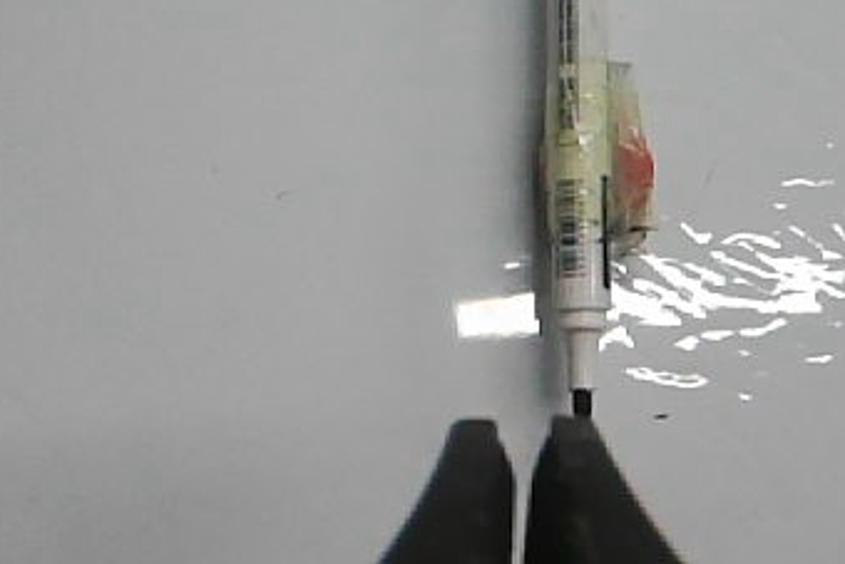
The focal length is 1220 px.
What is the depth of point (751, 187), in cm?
32.6
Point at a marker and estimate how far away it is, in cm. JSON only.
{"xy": [577, 122], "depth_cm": 30.0}
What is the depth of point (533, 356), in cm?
31.3
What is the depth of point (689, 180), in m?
0.324
